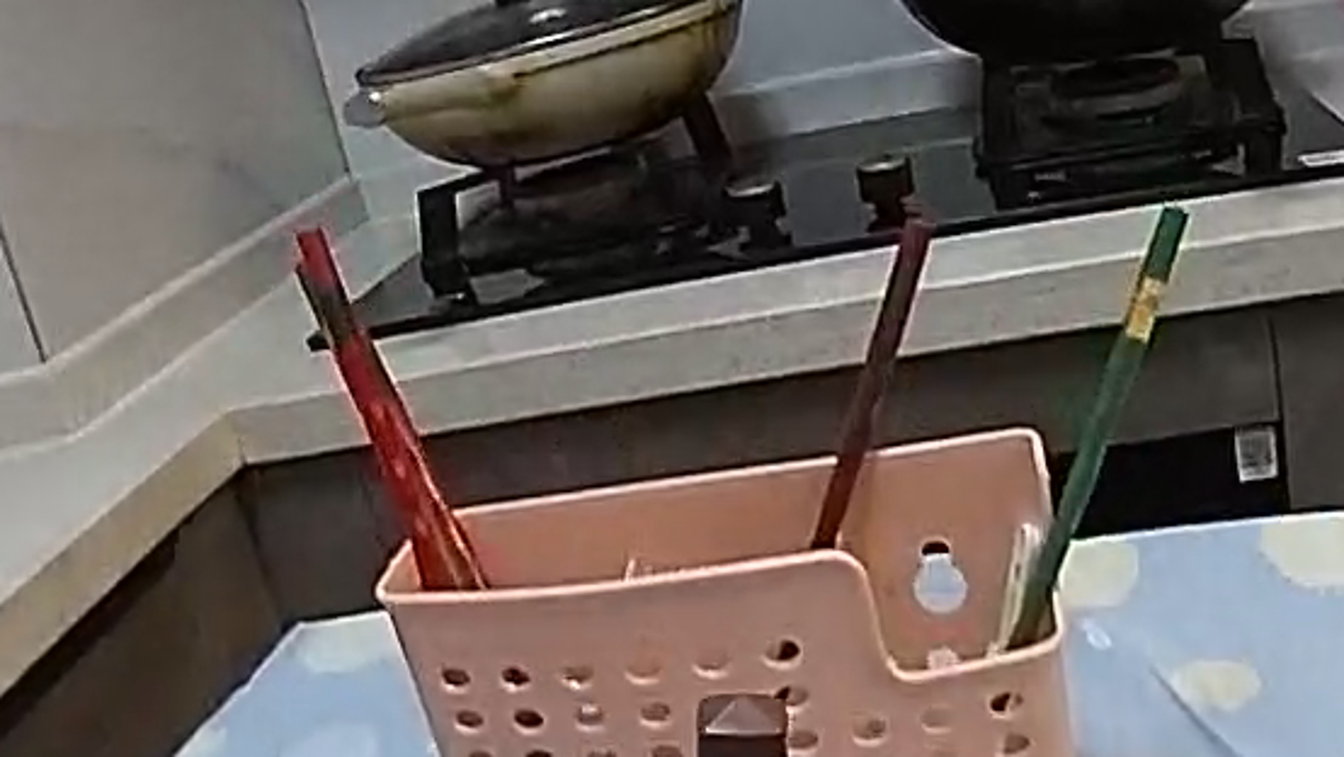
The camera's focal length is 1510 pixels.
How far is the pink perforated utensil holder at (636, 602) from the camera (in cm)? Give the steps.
Actual span: about 17.9 cm
Opposite edges: (439, 753), (1066, 689)
Span in the image = sqrt((1066 - 439)^2 + (753 - 689)^2) = 630 px
Distance from the camera = focal length * actual span / span in the image = 1510 * 17.9 / 630 = 42.9 cm
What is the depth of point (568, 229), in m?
1.16
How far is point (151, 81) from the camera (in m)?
1.17
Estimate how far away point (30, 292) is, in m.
0.99
